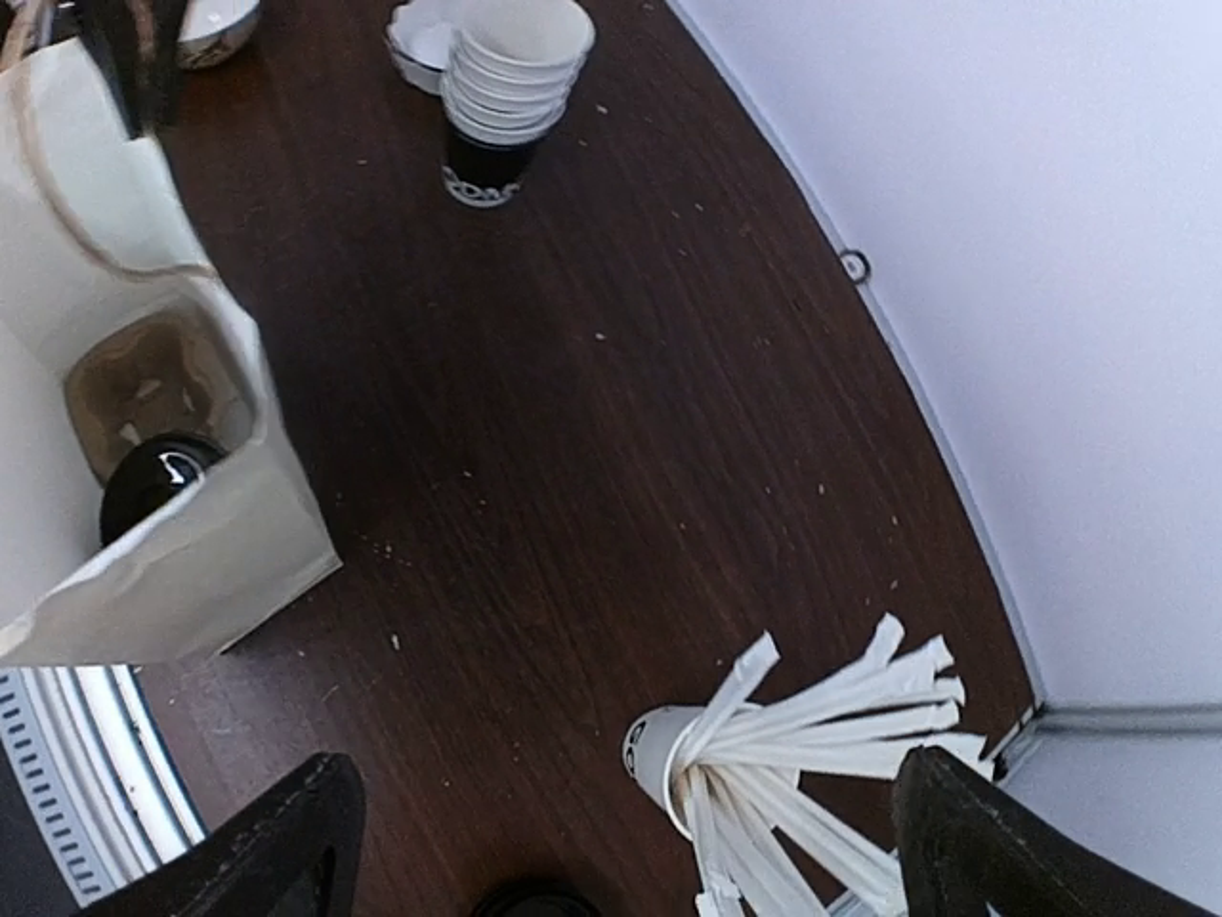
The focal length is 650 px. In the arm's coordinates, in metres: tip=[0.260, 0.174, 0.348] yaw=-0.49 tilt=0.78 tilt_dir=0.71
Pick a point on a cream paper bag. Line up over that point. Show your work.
Cream paper bag: pixel (193, 581)
Where the gripper would land: (453, 686)
Error right in the picture ≈ -0.114 m
Error up in the picture ≈ 0.042 m
Picture right, in the arm's axes = (cos(yaw), sin(yaw)) = (cos(-0.49), sin(-0.49)) = (0.882, -0.471)
Picture up, in the arm's axes = (-sin(yaw), cos(yaw)) = (0.471, 0.882)
Move = error right × picture right + error up × picture up = -0.114 × (0.882, -0.471) + 0.042 × (0.471, 0.882) = (-0.081, 0.091) m
New position = tip + move = (0.260, 0.174) + (-0.081, 0.091) = (0.179, 0.265) m
Length of the move = √((-0.081)² + 0.091²) = 0.122 m
Lined up to begin with (within 0.02 m)? 0.122 ≥ 0.02, so no
